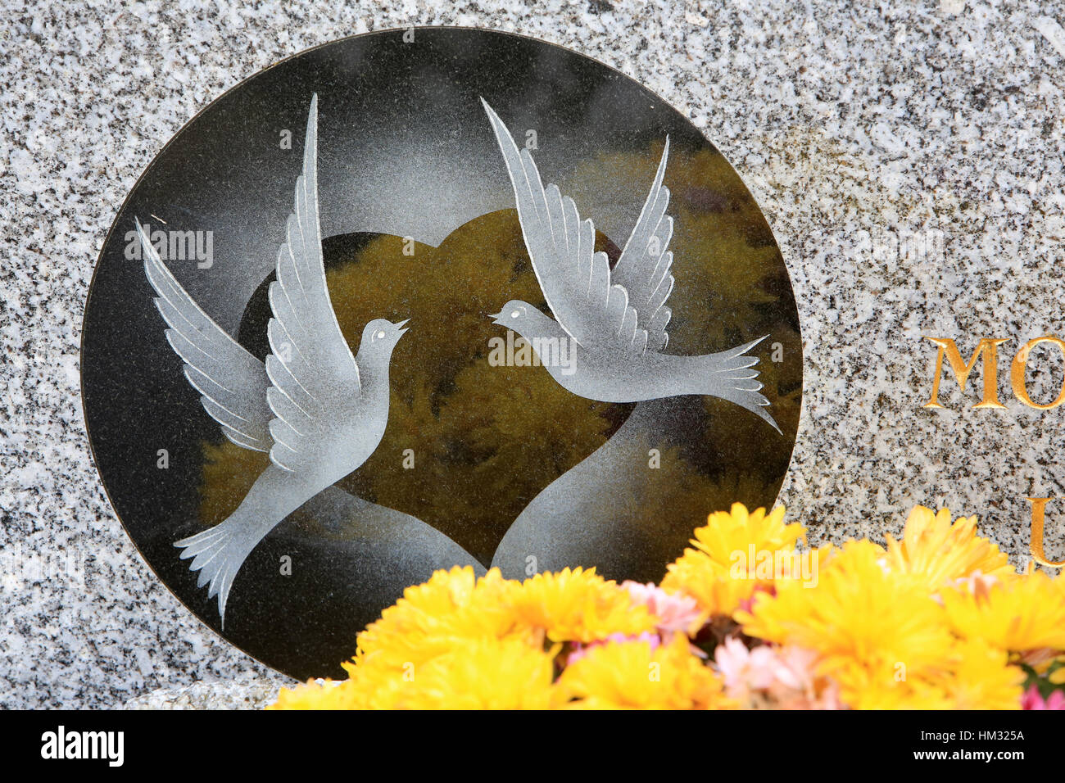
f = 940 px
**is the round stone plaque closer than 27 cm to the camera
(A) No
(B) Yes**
A

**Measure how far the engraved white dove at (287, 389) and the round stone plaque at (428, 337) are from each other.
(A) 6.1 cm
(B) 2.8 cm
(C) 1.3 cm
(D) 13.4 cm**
A

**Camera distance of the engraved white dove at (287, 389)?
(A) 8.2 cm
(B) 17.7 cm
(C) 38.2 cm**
C

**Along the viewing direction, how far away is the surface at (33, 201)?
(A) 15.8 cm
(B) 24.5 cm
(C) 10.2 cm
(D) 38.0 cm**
D

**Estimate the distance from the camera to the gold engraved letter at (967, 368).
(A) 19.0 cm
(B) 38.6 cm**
B

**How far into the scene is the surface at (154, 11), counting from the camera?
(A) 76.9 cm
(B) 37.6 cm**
B

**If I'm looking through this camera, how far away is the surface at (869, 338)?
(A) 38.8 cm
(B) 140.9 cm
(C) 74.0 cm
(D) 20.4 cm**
A

